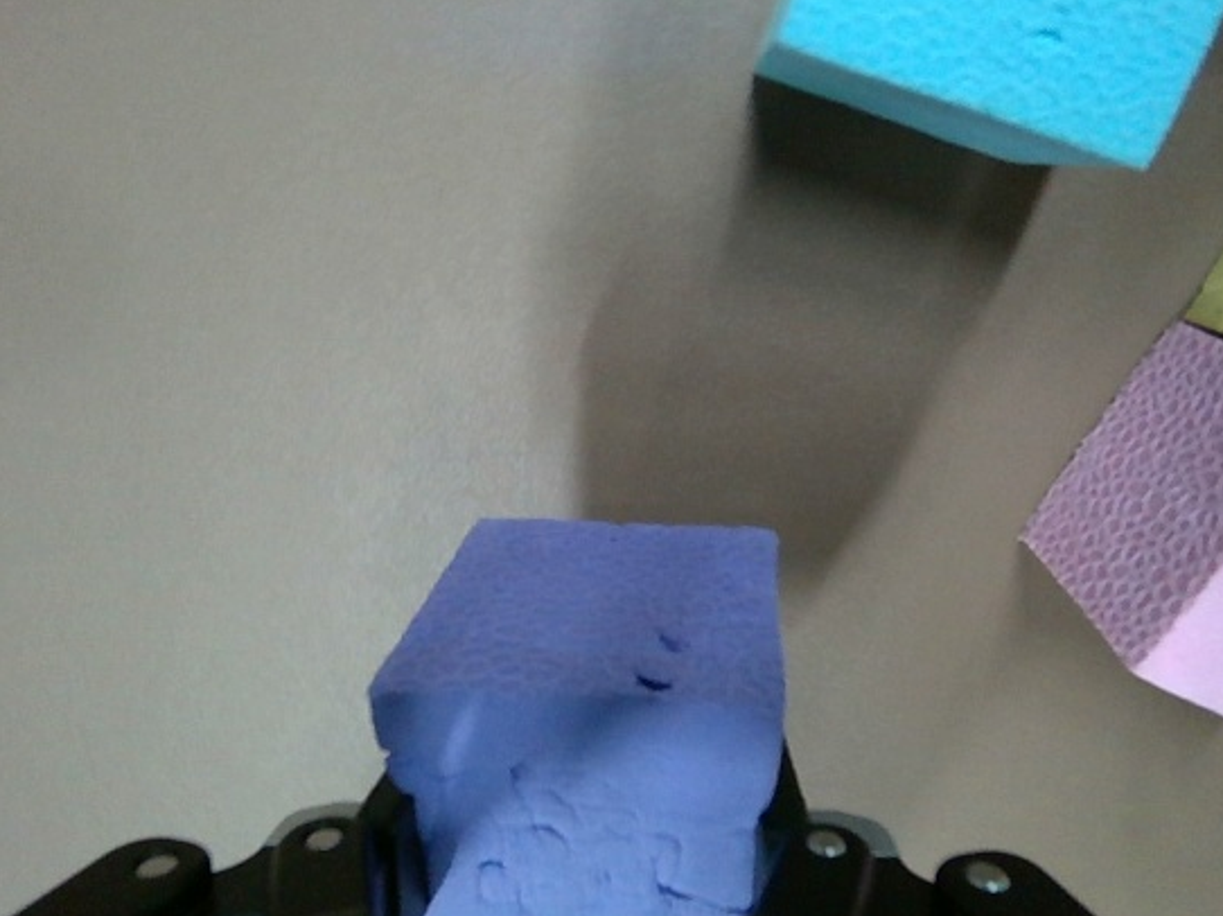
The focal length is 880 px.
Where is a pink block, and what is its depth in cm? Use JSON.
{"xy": [1203, 522], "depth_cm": 16.1}
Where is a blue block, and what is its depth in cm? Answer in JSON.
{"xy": [1034, 37], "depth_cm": 12.1}
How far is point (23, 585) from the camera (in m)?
0.24
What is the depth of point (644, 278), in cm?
19.7
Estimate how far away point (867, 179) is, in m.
0.19
